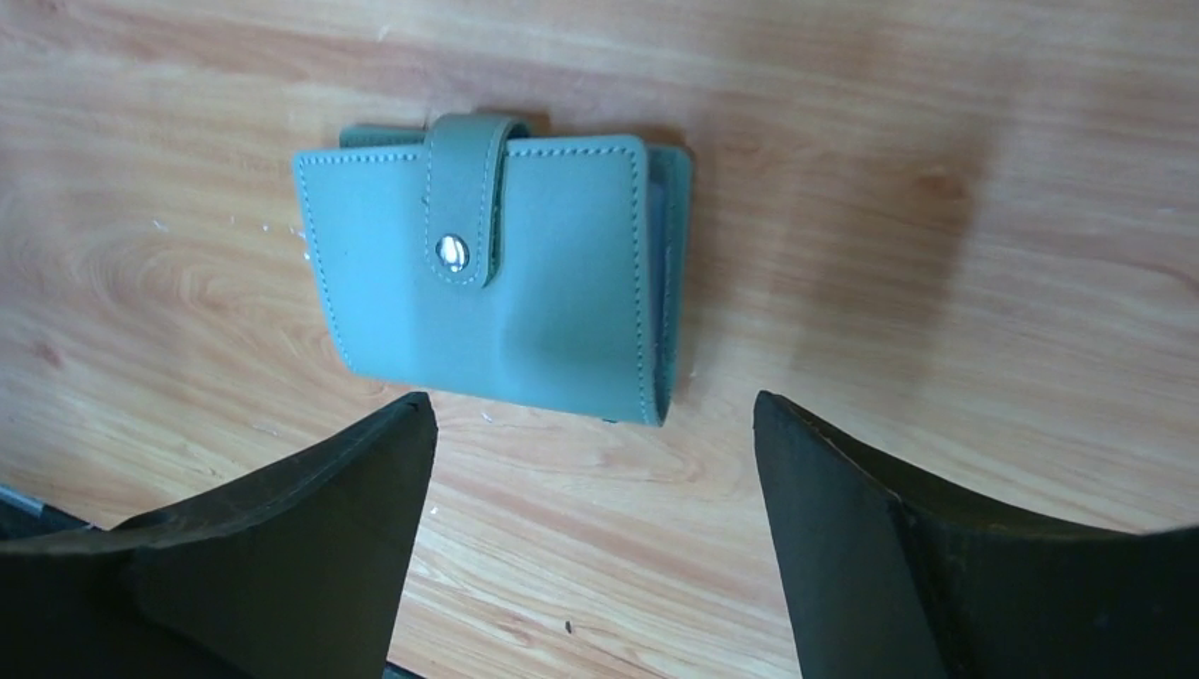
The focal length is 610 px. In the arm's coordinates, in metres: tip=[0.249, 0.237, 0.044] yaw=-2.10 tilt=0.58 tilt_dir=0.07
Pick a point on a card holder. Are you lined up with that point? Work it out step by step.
Card holder: at (496, 239)
Where the gripper would land: (589, 385)
Error right in the picture ~ -0.024 m
Error up in the picture ~ 0.037 m
Picture right, in the arm's axes = (cos(yaw), sin(yaw)) = (cos(-2.10), sin(-2.10)) = (-0.505, -0.863)
Picture up, in the arm's axes = (-sin(yaw), cos(yaw)) = (0.863, -0.505)
Move = error right * picture right + error up * picture up = -0.024 * (-0.505, -0.863) + 0.037 * (0.863, -0.505) = (0.044, 0.002) m
New position = tip + move = (0.249, 0.237) + (0.044, 0.002) = (0.293, 0.239) m
Distance to move = sqrt(0.044**2 + 0.002**2) = 0.044 m
Lined up (within 0.02 m)? 0.044 >= 0.02, so no
